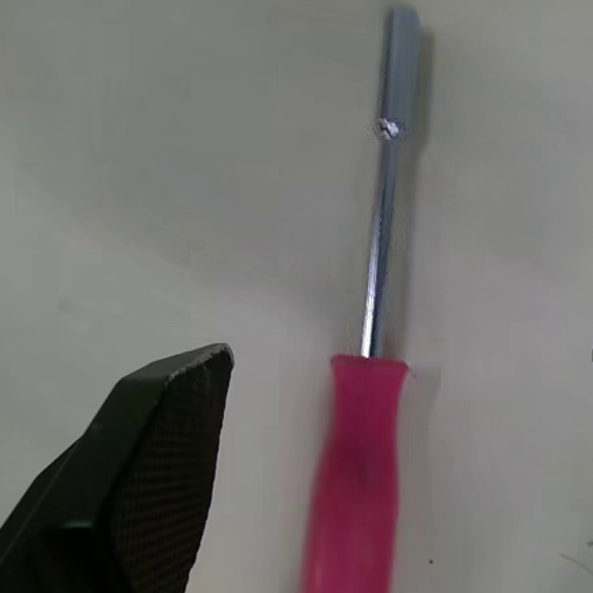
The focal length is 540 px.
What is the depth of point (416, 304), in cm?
12.4
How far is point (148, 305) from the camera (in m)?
0.120
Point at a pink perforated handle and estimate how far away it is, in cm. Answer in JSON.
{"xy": [353, 520], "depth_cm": 11.1}
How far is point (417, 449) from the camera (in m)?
0.118
